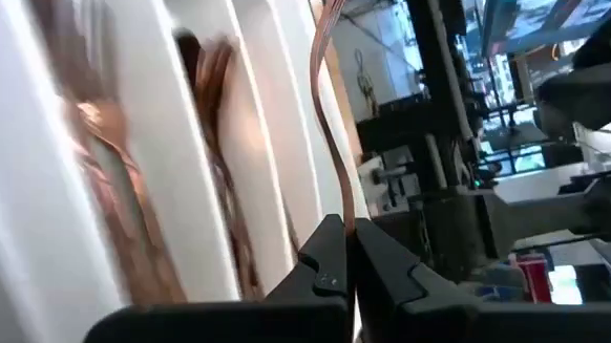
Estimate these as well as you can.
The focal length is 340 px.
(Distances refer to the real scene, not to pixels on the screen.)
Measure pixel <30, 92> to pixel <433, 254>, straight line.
31.6 cm
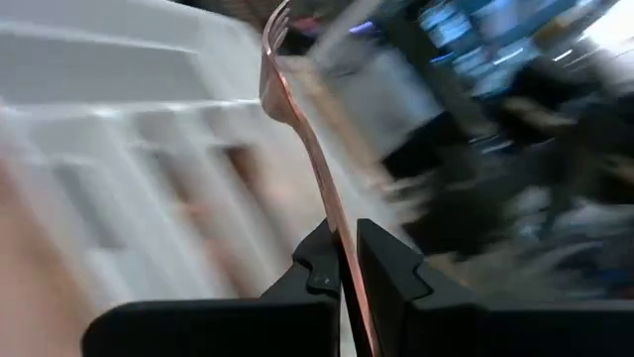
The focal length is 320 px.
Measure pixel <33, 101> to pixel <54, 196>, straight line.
8.3 cm
